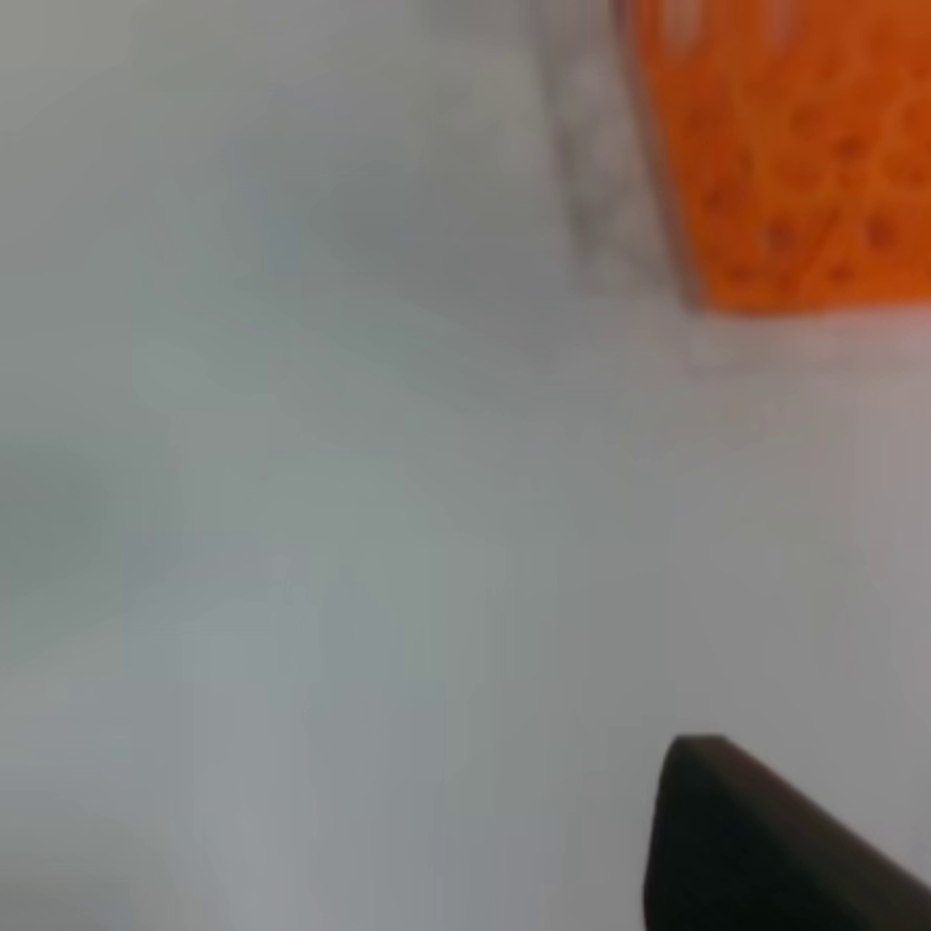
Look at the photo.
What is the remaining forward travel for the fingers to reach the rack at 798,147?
32.7 cm.
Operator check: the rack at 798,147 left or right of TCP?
Easy: right.
